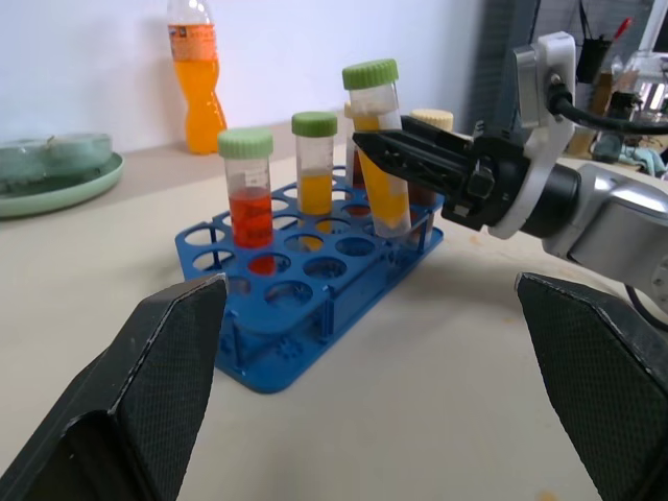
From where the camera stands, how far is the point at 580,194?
0.813ft

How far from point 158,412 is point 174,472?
1.3 cm

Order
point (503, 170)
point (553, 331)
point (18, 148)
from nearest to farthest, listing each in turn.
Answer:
point (553, 331) → point (503, 170) → point (18, 148)

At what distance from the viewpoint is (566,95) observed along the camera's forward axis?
203 mm

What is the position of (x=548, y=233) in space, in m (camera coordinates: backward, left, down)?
(-0.263, -0.137, -0.012)

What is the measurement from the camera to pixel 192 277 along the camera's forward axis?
24.8 centimetres

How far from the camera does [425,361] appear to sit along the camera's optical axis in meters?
0.25

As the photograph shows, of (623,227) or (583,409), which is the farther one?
(623,227)

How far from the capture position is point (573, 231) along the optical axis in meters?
0.25

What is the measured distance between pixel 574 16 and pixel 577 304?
1.38m

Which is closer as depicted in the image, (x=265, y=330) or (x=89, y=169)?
(x=265, y=330)

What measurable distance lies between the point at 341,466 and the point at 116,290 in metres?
0.22

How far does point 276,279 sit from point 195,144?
0.44 meters

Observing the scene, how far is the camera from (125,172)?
1.788 feet

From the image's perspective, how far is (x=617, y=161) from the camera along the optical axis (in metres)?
1.18

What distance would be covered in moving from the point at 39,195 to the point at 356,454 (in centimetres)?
41.6

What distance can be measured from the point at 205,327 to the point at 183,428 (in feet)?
0.07

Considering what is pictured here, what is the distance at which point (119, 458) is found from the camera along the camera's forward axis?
58 millimetres

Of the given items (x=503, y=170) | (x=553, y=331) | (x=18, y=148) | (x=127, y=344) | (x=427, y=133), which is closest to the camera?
(x=127, y=344)

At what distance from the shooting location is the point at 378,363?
0.817ft

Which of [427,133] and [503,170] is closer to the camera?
[503,170]

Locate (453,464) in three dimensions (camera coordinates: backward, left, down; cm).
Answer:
(-19.1, -5.5, 10.0)

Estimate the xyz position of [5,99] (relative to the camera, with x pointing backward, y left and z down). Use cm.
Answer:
(-50.5, 41.3, -19.1)
